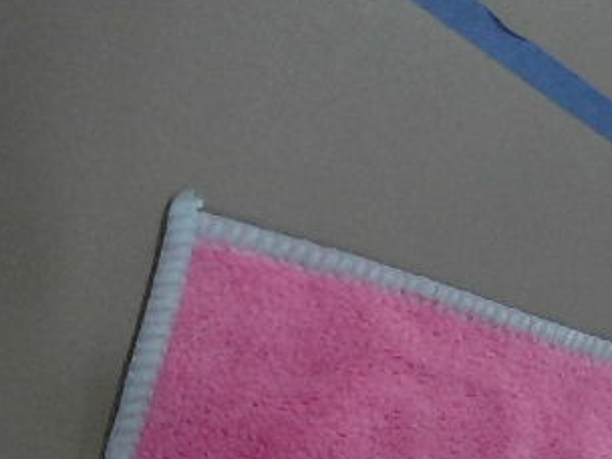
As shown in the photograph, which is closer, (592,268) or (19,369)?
(19,369)

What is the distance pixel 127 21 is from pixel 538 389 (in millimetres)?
144

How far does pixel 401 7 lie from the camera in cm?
23.1

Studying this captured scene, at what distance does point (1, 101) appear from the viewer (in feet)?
0.606

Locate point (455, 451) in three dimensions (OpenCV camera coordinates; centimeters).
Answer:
(3.9, 5.8, 24.0)

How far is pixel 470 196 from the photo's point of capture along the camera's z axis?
243 millimetres

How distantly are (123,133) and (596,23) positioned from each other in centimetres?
13.9

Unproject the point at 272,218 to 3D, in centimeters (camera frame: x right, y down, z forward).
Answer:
(-0.8, -0.2, 21.5)

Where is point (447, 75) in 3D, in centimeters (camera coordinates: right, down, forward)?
(3.5, -3.8, 23.8)

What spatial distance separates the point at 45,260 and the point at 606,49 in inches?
6.49

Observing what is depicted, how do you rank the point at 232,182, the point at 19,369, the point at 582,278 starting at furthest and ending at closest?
1. the point at 582,278
2. the point at 232,182
3. the point at 19,369

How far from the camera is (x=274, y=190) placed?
8.46 inches

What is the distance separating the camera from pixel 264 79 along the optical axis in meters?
0.213

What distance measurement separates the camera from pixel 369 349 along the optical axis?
0.741 ft

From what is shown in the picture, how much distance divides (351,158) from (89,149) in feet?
0.208

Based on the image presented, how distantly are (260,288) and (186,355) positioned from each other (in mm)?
23

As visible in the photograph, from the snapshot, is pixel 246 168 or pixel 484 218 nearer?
pixel 246 168

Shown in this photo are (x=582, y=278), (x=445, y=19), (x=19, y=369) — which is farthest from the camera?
(x=582, y=278)

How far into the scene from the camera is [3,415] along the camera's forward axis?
0.185m

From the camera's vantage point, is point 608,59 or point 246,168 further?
point 608,59

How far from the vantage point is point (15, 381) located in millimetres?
186

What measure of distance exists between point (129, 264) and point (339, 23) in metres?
0.075

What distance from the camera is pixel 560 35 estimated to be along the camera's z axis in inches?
10.08
